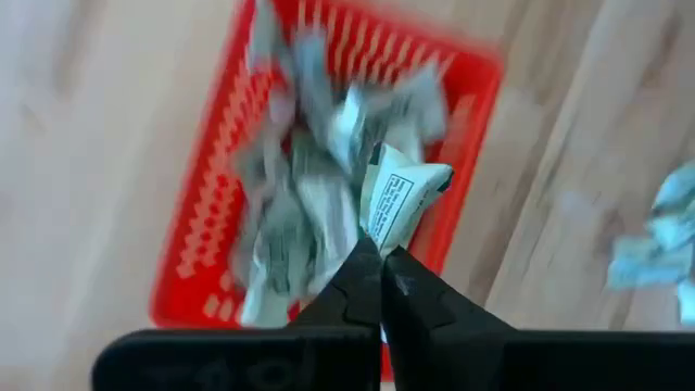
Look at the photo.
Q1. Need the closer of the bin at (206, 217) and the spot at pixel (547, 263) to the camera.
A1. The nearer one is the bin at (206, 217).

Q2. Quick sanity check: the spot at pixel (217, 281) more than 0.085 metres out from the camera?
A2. yes

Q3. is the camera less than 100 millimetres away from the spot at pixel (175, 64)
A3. no

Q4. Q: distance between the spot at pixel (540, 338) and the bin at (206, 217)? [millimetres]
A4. Roughly 157 millimetres in a straight line.

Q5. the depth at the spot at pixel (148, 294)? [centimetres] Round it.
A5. 20 centimetres, roughly.

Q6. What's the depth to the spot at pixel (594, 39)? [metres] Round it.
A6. Roughly 0.22 metres from the viewpoint.

